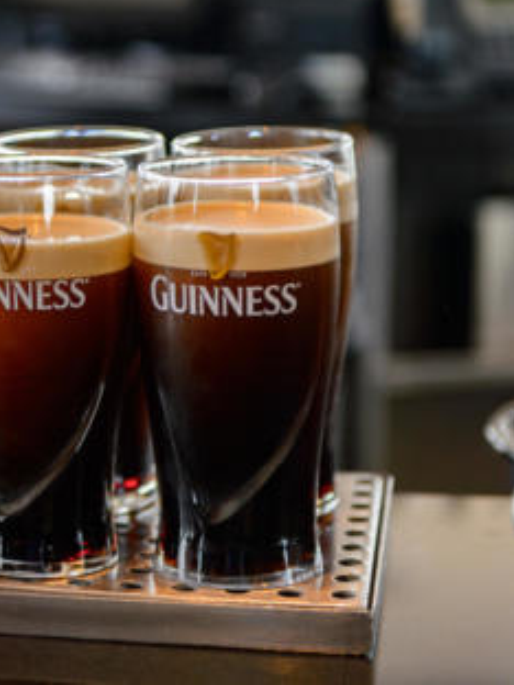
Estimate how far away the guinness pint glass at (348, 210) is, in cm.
121.0
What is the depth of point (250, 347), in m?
1.11
